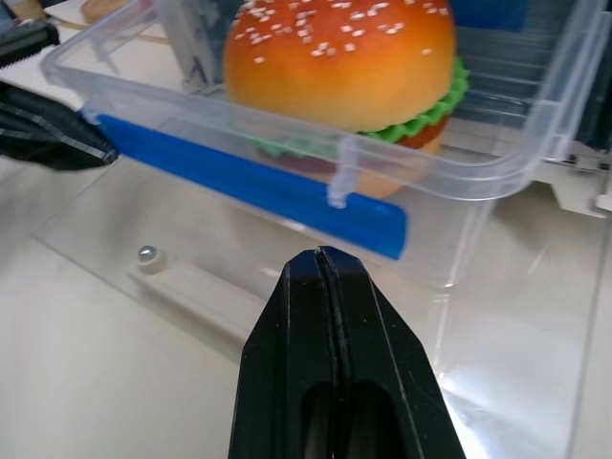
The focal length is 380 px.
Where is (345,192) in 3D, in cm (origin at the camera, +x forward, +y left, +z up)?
(12.1, -1.4, 1.1)

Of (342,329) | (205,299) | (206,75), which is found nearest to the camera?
(342,329)

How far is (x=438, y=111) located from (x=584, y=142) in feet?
0.23

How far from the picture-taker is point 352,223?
12.9 centimetres

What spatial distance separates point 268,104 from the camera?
146 mm

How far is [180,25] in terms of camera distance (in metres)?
0.23

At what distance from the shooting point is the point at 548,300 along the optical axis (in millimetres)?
157

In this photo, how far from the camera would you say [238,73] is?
151 mm

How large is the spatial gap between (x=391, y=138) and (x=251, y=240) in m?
0.09

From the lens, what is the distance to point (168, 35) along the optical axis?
0.776ft

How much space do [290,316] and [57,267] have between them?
21.4 centimetres

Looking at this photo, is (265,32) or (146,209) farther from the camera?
(146,209)

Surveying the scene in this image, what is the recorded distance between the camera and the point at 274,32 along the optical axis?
14.2 cm

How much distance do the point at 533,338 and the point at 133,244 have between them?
208 millimetres

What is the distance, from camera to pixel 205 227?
8.65 inches

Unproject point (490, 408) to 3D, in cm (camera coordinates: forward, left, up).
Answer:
(13.4, -6.8, -6.6)

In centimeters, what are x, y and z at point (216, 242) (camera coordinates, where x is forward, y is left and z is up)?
(21.0, 4.6, -0.9)

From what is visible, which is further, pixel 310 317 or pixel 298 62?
pixel 298 62

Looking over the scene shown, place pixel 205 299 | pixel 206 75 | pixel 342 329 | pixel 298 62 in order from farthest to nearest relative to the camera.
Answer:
pixel 206 75
pixel 205 299
pixel 298 62
pixel 342 329

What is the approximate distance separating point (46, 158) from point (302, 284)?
14.1cm

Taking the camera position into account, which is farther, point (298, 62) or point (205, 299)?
point (205, 299)

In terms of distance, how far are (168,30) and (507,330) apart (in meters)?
0.25

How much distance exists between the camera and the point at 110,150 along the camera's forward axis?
0.16 m
